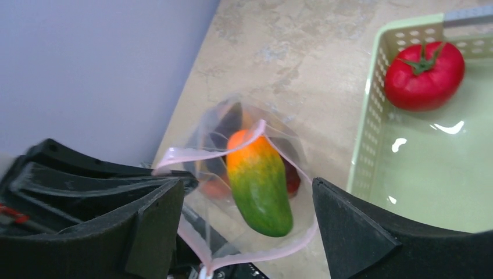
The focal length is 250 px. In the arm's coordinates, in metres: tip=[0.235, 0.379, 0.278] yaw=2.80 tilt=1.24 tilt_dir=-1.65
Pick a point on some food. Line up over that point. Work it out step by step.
Food: pixel (427, 69)
Going straight down, the gripper lands at: (362, 212)
Gap right in the image ≈ 0.107 m
Gap up in the image ≈ 0.143 m
Image right, in the arm's axes = (cos(yaw), sin(yaw)) = (cos(2.80), sin(2.80)) = (-0.942, 0.335)
Image up, in the arm's axes = (-sin(yaw), cos(yaw)) = (-0.335, -0.942)
Move = gap right × image right + gap up × image up = 0.107 × (-0.942, 0.335) + 0.143 × (-0.335, -0.942) = (-0.149, -0.099) m
Target = tip + move = (0.235, 0.379) + (-0.149, -0.099) = (0.086, 0.280) m
Distance to move = √((-0.149)² + (-0.099)²) = 0.179 m
Lined up to begin with (within 0.02 m)? 0.179 ≥ 0.02, so no
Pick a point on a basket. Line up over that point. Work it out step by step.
Basket: pixel (389, 174)
Going straight down, the gripper lands at: (362, 212)
Gap right in the image ≈ 0.041 m
Gap up in the image ≈ 0.048 m
Image right, in the arm's axes = (cos(yaw), sin(yaw)) = (cos(2.80), sin(2.80)) = (-0.942, 0.335)
Image up, in the arm's axes = (-sin(yaw), cos(yaw)) = (-0.335, -0.942)
Move = gap right × image right + gap up × image up = 0.041 × (-0.942, 0.335) + 0.048 × (-0.335, -0.942) = (-0.055, -0.031) m
Target = tip + move = (0.235, 0.379) + (-0.055, -0.031) = (0.180, 0.348) m
Distance to move = √((-0.055)² + (-0.031)²) = 0.063 m
Lined up to begin with (within 0.02 m)? 0.063 ≥ 0.02, so no
